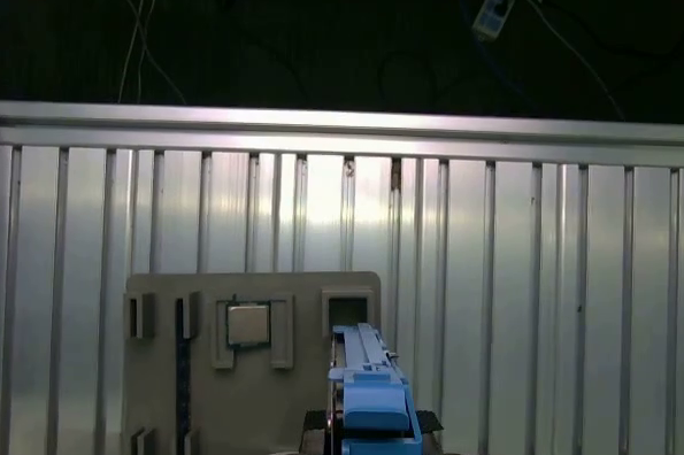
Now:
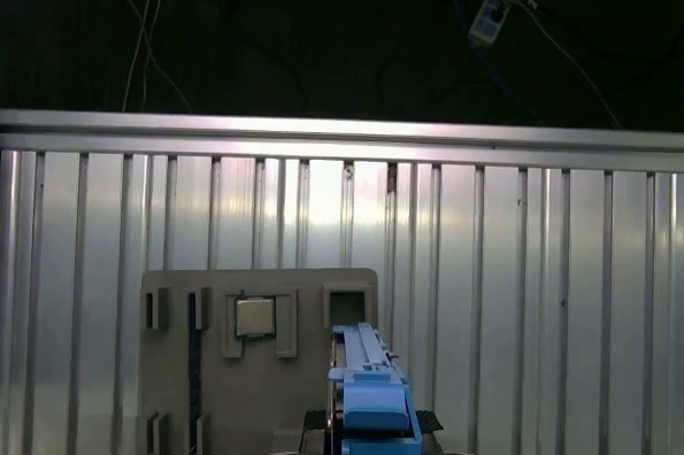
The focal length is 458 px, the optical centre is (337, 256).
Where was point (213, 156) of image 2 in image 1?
[203, 151]
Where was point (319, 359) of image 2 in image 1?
[317, 370]
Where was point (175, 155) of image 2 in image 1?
[162, 150]
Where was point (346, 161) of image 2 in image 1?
[347, 156]
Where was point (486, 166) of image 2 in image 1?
[498, 161]
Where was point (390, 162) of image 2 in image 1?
[394, 157]
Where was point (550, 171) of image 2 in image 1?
[566, 167]
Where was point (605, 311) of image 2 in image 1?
[625, 318]
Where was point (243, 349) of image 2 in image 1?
[235, 360]
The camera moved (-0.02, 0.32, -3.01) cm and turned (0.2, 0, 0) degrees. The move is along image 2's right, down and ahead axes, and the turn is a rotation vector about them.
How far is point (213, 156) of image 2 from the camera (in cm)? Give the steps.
Same point in image 1: (203, 151)
Lens distortion: small
With the camera's turn undone = (203, 151) rotated by (-0.2, 0, 0) degrees = (203, 153)
Disparity in x = 203 − 213 = -10 px
Pixels from centre = 203 − 337 = -134 px
Depth = (focal length × move right − pixels from centre × move ahead) / disparity = (458 × (-0.02) − (-134) × (-3.01)) / (-10) = (-9.16 − 403.34) / (-10) = -412.5 / (-10) = 41.2 cm
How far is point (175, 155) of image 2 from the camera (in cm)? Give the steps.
Same point in image 1: (162, 150)
Lens distortion: small
With the camera's turn undone = (162, 150) rotated by (-0.2, 0, 0) degrees = (162, 152)
Disparity in x = 162 − 175 = -13 px
Pixels from centre = 162 − 337 = -175 px
Depth = (focal length × move right − pixels from centre × move ahead) / disparity = (458 × (-0.02) − (-175) × (-3.01)) / (-13) = (-9.16 − 526.75) / (-13) = -535.91 / (-13) = 41.2 cm
